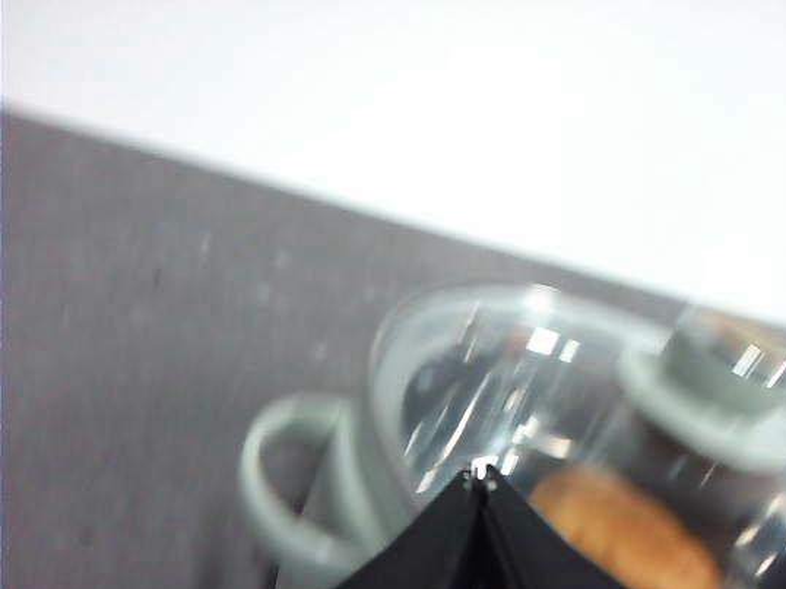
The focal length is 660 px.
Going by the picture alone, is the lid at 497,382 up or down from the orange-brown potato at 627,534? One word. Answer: Up
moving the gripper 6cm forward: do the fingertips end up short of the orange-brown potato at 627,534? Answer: Yes
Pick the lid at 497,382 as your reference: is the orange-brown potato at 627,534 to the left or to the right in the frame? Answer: Right
